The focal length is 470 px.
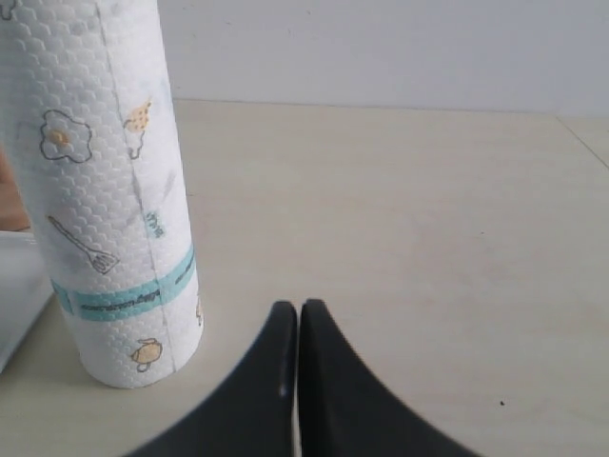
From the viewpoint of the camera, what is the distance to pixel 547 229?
0.443m

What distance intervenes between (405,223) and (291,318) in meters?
0.355

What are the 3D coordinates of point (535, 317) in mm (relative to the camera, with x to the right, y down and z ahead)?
(173, 81, 352)

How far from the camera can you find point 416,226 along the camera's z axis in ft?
1.454

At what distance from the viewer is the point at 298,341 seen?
96 millimetres

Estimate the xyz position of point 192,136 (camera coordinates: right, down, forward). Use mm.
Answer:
(-137, -90, 583)

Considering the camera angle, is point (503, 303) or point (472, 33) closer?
point (503, 303)

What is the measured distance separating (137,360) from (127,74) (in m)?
0.170

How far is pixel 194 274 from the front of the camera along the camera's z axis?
0.301 meters

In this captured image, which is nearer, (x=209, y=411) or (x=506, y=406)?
(x=209, y=411)

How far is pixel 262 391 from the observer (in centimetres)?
7.6

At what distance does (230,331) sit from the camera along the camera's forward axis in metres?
0.333

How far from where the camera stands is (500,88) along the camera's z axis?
25.54 inches

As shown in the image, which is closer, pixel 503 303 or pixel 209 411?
pixel 209 411

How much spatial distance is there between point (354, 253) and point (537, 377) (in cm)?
16.2

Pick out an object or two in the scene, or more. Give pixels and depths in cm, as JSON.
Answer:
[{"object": "roll", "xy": [104, 182], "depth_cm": 21.7}]

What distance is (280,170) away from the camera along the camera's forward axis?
521 mm

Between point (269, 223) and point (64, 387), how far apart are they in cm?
21.1
